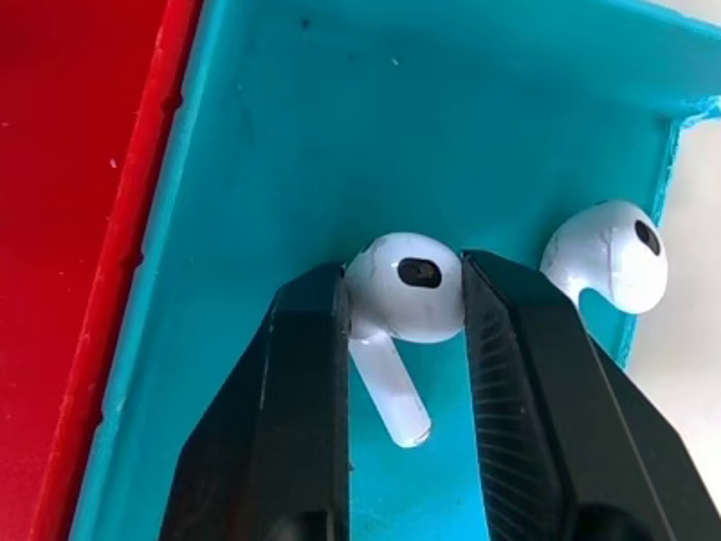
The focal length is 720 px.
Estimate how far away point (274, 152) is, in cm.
11.5
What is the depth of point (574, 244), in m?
0.120
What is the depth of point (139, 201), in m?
0.086
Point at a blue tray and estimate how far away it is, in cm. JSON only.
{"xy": [395, 74], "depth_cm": 11.9}
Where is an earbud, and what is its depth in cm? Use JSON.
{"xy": [402, 282], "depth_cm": 9.9}
